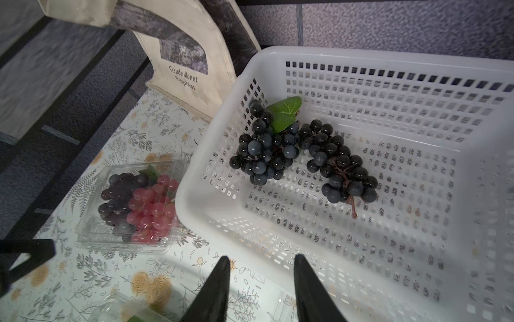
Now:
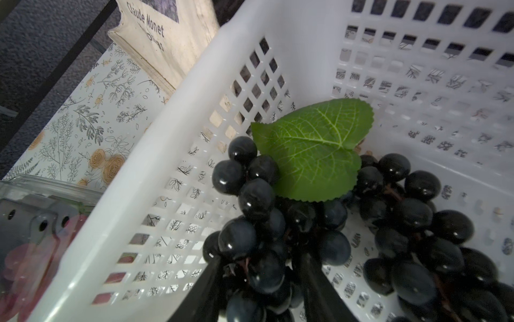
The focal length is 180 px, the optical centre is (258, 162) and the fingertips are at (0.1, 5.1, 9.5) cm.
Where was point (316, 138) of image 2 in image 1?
[281, 112]
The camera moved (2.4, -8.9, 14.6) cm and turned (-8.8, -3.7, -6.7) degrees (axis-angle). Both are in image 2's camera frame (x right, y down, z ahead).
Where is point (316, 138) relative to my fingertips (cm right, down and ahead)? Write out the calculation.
Same point in image 1: (281, 112)
Lens distortion: small, but non-square pixels can throw off triangulation
Depth ≈ 10.7 cm
Right of the camera = (x - centre x) * depth / focal length = (316 - 258) * 10.7 / 180 = 3.4 cm
Down from the camera = (y - centre y) * depth / focal length = (138 - 162) * 10.7 / 180 = -1.4 cm
From the fingertips = (right, down, depth) - fingertips = (3.4, -1.4, 10.7) - (0.1, 5.1, 9.5) = (3.3, -6.5, 1.2) cm
If I closed now, would that point be between the fingertips? no
